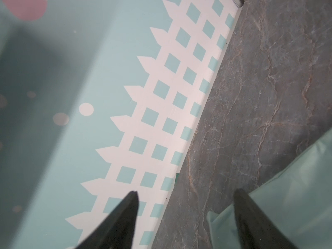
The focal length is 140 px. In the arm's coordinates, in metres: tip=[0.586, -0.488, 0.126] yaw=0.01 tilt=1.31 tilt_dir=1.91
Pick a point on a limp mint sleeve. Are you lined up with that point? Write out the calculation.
Limp mint sleeve: pixel (317, 183)
Going straight down, the gripper lands at: (264, 214)
Offset right in the image ~ 0.056 m
Offset up in the image ~ 0.015 m
Image right, in the arm's axes = (cos(yaw), sin(yaw)) = (cos(0.01), sin(0.01)) = (1.000, 0.010)
Image up, in the arm's axes = (-sin(yaw), cos(yaw)) = (-0.010, 1.000)
Move = offset right * image right + offset up * image up = 0.056 * (1.000, 0.010) + 0.015 * (-0.010, 1.000) = (0.056, 0.016) m
Goal = tip + move = (0.586, -0.488) + (0.056, 0.016) = (0.642, -0.472) m
Length of the move = sqrt(0.056**2 + 0.016**2) = 0.058 m
Lined up (within 0.02 m)? 0.058 >= 0.02, so no
